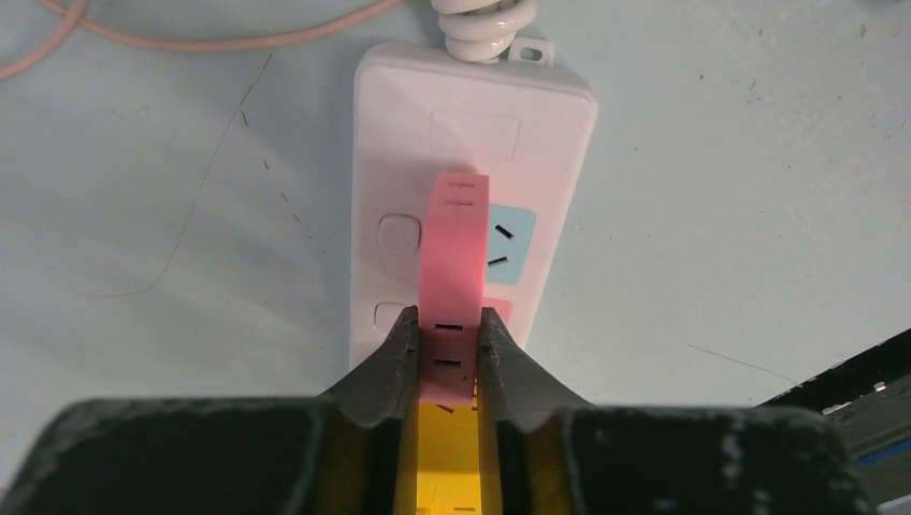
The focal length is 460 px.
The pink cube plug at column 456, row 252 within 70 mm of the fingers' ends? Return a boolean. True
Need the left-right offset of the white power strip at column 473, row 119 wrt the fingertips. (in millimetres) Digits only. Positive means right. 6
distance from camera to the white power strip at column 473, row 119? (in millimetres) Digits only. 147
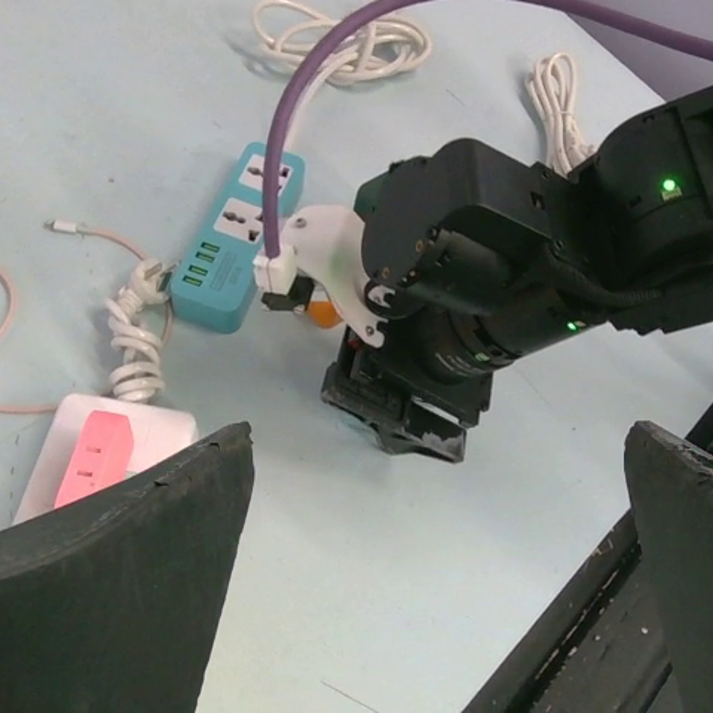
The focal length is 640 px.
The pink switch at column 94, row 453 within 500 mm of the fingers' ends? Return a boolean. True
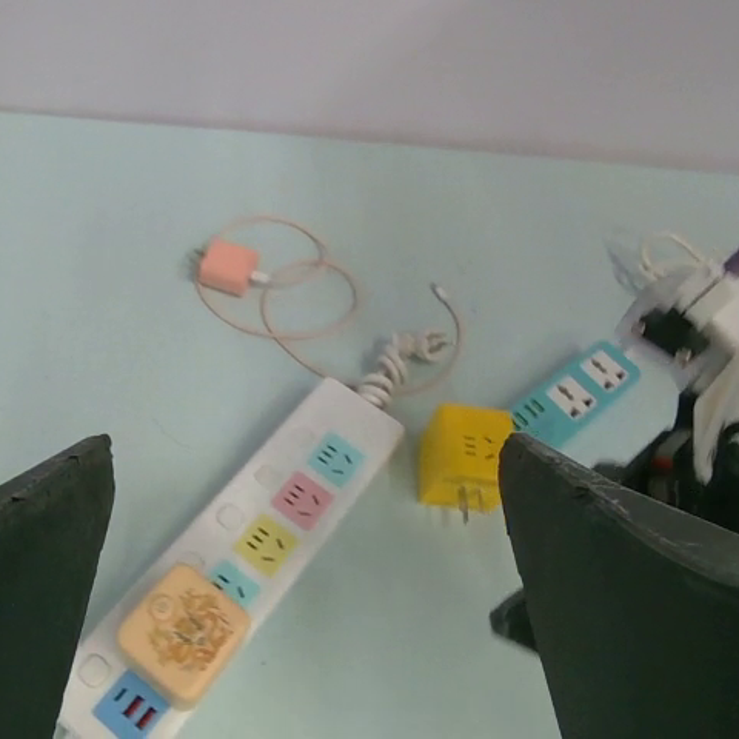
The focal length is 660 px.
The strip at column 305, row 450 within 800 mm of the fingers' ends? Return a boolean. True
